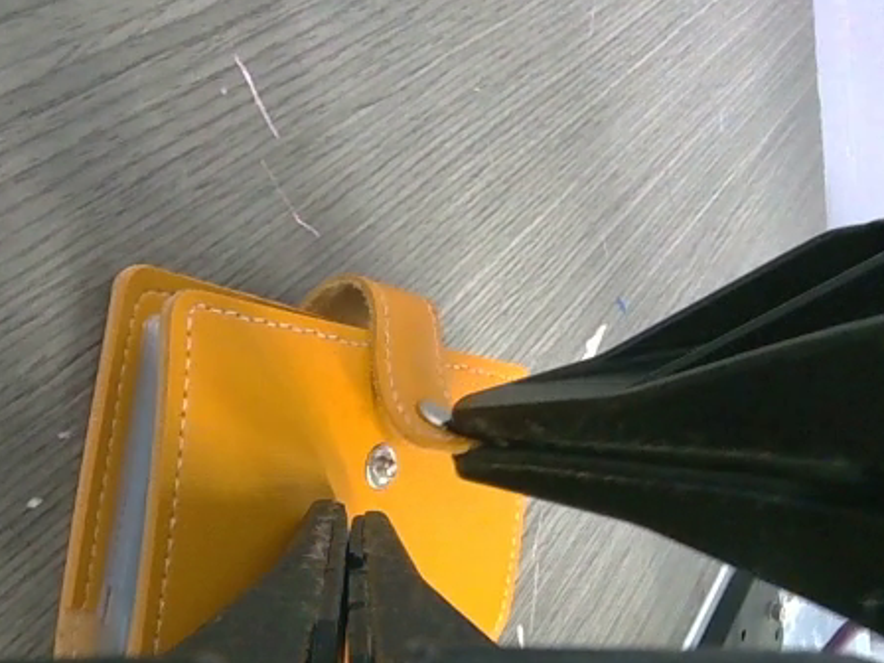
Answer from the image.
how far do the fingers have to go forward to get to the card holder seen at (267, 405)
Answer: ~0.8 cm
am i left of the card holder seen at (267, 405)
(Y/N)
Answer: N
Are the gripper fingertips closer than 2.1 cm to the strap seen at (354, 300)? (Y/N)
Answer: N
